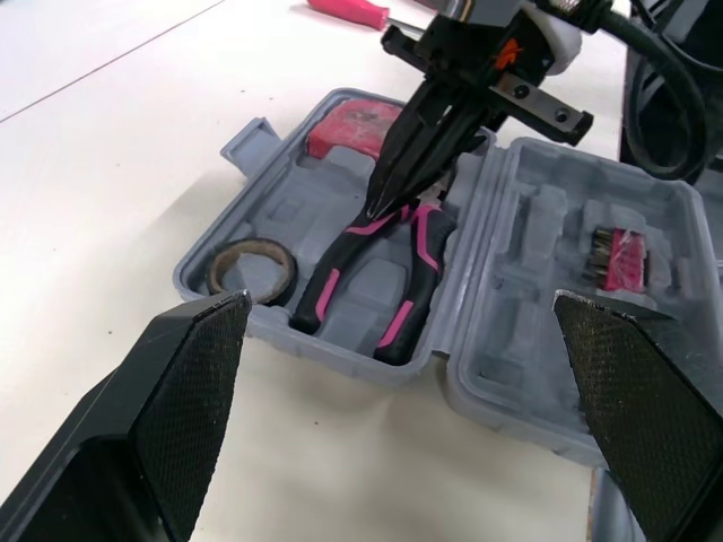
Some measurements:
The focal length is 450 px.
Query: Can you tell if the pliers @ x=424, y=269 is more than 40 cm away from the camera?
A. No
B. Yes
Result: A
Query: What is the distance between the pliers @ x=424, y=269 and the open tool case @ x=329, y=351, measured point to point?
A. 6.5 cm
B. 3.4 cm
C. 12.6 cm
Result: A
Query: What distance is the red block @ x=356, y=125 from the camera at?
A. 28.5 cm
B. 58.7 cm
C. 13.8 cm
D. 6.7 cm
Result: A
